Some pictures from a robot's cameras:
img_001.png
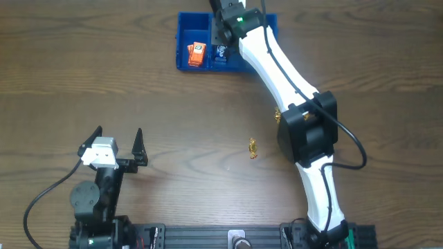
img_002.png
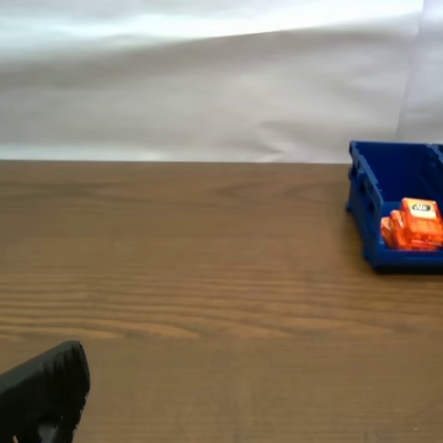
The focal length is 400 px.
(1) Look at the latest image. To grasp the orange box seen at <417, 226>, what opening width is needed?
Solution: 3.8 cm
